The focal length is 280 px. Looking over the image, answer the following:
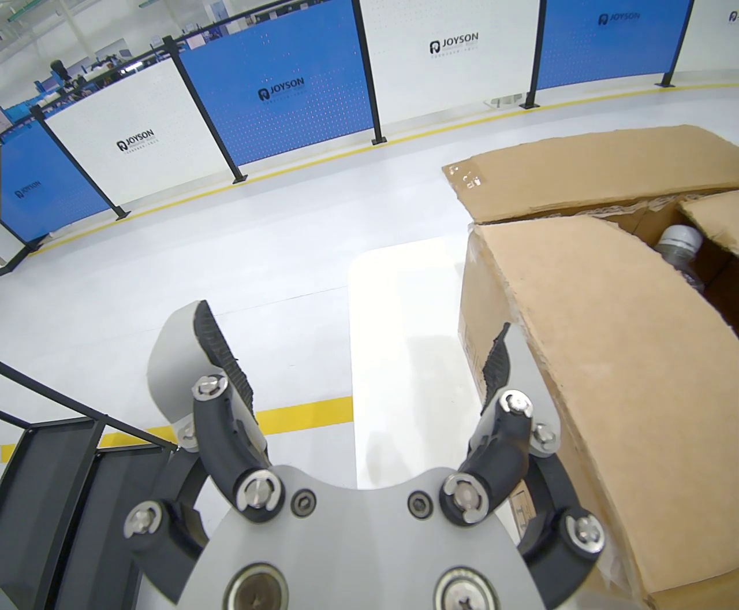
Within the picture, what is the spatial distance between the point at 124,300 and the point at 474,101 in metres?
3.214

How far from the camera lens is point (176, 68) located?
2.026 meters

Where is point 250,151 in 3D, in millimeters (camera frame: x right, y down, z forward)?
(-1027, -1517, 2552)

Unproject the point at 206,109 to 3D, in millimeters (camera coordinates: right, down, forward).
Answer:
(-1311, -1736, 2270)

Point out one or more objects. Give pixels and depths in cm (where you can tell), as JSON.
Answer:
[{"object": "box", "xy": [583, 347], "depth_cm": 14.9}, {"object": "grey cap", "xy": [683, 240]}]

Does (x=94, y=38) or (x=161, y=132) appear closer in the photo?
(x=161, y=132)

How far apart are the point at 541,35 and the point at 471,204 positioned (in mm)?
3039

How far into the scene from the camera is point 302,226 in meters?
1.911

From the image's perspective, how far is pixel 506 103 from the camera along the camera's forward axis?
2456 millimetres

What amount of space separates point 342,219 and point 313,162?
1.162 metres

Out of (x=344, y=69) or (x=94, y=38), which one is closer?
(x=344, y=69)

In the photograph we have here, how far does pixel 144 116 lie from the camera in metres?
2.217

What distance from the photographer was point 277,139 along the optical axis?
251.1 centimetres

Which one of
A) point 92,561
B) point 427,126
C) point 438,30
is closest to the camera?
point 92,561

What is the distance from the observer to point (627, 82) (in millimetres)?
2228

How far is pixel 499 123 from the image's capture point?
2285 millimetres

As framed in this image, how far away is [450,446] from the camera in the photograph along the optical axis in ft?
0.877

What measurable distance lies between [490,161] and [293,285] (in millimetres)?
1349
